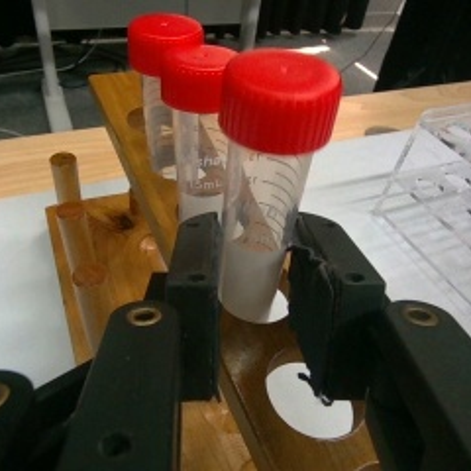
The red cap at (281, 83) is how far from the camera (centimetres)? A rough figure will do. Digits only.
6
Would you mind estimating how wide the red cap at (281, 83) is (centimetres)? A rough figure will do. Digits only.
2
